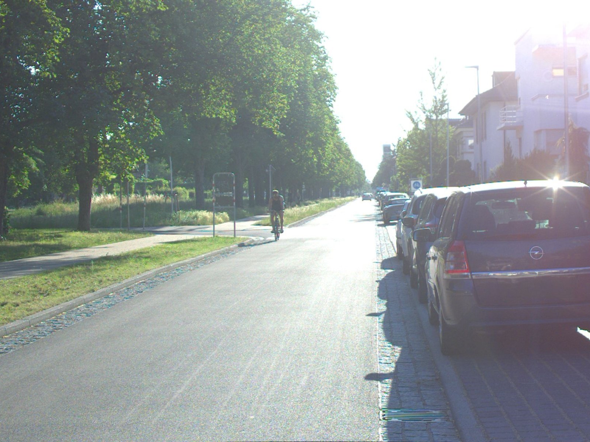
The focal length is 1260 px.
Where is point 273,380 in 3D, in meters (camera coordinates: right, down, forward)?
(-0.18, 1.35, 10.80)

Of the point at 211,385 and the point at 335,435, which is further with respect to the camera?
the point at 211,385

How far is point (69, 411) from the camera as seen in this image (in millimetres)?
9332

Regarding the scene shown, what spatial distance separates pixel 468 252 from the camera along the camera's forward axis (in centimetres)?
1149

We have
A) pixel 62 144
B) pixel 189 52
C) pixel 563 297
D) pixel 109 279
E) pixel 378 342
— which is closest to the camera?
pixel 563 297

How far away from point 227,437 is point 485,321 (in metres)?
3.77

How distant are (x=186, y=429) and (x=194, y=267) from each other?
61.8 feet

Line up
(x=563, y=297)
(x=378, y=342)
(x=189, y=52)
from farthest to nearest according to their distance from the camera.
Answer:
(x=189, y=52) > (x=378, y=342) > (x=563, y=297)

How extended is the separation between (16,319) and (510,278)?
710cm

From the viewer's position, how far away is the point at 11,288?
19.9m

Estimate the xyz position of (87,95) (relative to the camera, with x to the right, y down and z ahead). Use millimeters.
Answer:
(-5705, -3441, 34780)

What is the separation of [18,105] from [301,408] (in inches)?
1077

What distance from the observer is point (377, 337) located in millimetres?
13827

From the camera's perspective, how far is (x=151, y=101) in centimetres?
4226

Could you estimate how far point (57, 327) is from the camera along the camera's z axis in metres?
15.8

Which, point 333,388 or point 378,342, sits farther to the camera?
point 378,342

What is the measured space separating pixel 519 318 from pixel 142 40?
26496mm

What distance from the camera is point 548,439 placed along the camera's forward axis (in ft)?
26.4

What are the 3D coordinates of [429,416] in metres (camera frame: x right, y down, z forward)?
(0.99, 1.43, 9.30)

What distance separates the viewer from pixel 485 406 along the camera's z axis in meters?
9.38

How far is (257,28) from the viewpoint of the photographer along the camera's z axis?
41.4 metres

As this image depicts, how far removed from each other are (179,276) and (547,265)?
14155mm

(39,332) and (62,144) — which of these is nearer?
(39,332)
